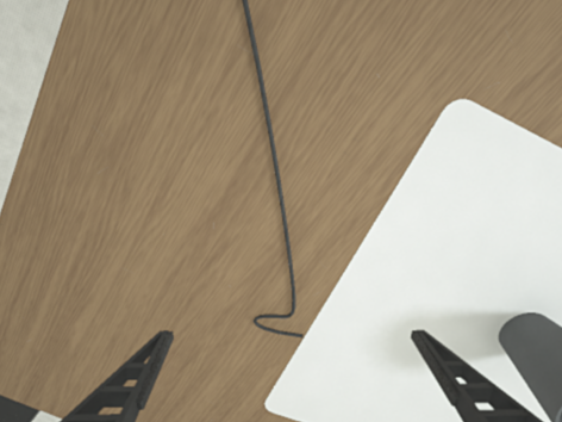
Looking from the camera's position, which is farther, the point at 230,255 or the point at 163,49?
the point at 230,255

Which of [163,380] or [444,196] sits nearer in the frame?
[444,196]

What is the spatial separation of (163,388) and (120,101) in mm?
343

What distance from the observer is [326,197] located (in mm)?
288

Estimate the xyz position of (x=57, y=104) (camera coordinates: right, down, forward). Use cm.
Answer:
(-19.4, -9.2, 26.2)

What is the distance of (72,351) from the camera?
36.1 cm

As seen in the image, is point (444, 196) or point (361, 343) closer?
point (444, 196)

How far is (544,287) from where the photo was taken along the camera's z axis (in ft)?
1.049

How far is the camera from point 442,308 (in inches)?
13.02

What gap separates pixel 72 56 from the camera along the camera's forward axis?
248mm

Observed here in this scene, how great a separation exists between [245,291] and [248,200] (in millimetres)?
105

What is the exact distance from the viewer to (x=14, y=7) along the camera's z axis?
1041mm

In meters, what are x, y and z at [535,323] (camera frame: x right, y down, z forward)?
(0.266, 0.118, 0.314)

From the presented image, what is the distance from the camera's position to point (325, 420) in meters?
0.397

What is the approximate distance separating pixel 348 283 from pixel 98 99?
0.294 metres

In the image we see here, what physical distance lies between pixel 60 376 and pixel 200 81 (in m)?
0.401

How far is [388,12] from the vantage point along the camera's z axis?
0.771ft
